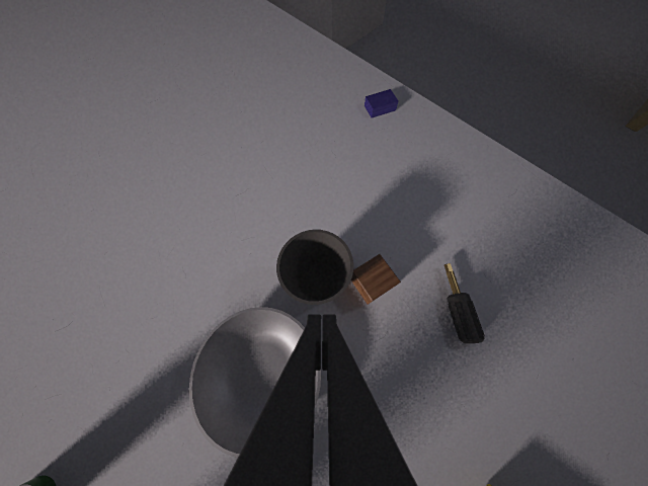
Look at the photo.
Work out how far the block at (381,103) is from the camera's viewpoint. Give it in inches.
around 15.0 in

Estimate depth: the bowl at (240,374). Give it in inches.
around 10.3 in

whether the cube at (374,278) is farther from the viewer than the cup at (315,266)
no

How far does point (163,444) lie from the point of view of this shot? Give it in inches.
around 9.7 in

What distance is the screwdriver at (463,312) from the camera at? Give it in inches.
around 10.1 in

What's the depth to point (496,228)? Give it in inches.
around 12.4 in

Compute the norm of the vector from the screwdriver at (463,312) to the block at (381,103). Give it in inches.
around 13.3 in

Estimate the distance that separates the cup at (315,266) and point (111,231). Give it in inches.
around 12.1 in

